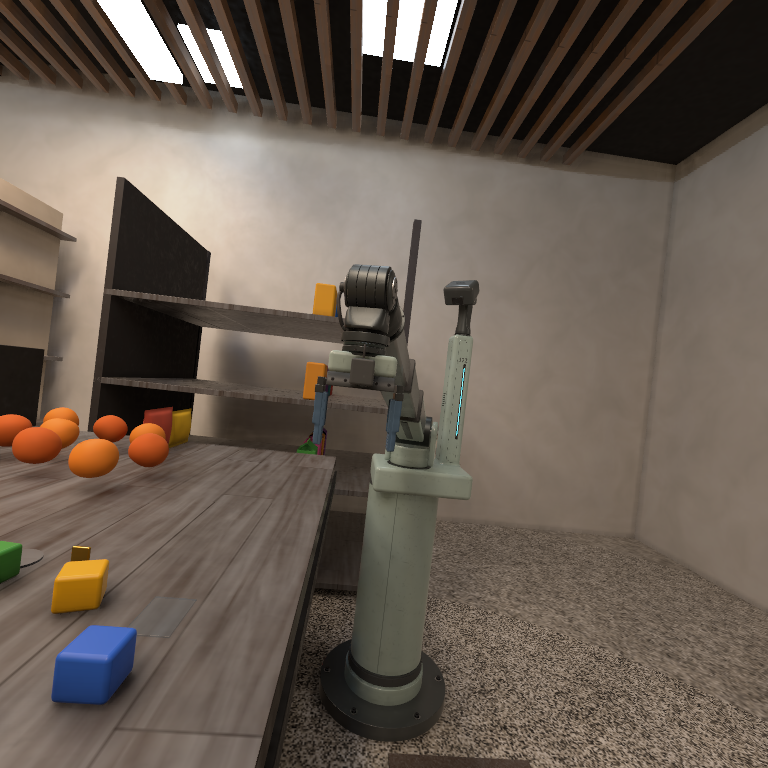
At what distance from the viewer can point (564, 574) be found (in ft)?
9.15

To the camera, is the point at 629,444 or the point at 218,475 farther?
the point at 629,444

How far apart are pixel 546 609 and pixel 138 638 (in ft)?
7.73

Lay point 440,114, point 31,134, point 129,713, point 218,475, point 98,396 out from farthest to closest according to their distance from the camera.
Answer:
1. point 31,134
2. point 440,114
3. point 98,396
4. point 218,475
5. point 129,713

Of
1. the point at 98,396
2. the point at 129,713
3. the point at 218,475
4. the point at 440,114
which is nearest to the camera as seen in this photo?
the point at 129,713

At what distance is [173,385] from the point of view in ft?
6.83

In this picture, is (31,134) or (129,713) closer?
(129,713)

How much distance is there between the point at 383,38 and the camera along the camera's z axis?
264.4 cm

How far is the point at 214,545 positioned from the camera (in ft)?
2.63

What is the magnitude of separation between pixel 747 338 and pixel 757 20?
191.1 cm

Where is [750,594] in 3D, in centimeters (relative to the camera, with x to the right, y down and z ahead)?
(241.1, 138.5, 267.0)

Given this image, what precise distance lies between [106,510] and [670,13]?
334.2 centimetres

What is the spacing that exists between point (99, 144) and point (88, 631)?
4.31 metres

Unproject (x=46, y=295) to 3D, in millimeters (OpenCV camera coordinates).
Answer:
(-2579, -676, 3102)

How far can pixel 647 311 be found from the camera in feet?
12.38

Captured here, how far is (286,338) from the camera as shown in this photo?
3.55 metres

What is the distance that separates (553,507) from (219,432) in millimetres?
3070

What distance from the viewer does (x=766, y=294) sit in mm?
2792

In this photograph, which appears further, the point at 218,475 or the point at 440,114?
the point at 440,114

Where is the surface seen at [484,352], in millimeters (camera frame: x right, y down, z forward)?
(909, -285, 3670)

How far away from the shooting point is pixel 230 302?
3513 mm

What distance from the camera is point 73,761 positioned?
1.151ft

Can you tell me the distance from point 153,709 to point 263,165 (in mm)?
3915
